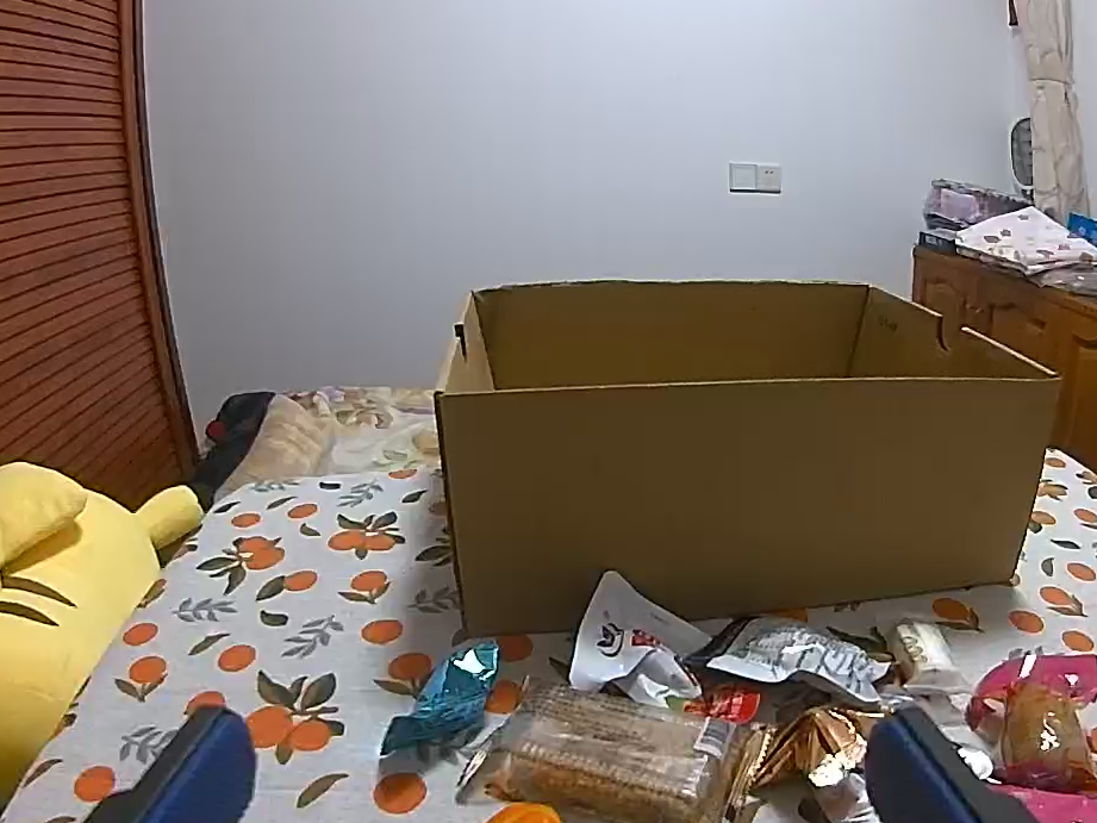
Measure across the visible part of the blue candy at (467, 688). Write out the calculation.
Actual size ≈ 5.6 cm
Endpoints: (413, 753), (499, 651)
Apparent size = √((499 − 413)² + (753 − 651)²) = 133 px
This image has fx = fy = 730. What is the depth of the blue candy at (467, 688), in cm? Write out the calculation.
Distance = focal length × actual size ÷ apparent size = 730 × 5.6 ÷ 133 = 30.7 cm
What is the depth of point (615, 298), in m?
0.506
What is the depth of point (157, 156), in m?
1.835
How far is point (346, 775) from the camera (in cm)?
26.5
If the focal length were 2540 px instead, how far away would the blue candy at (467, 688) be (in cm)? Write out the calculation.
Distance = focal length × actual size ÷ apparent size = 2540 × 5.6 ÷ 133 = 106.9 cm
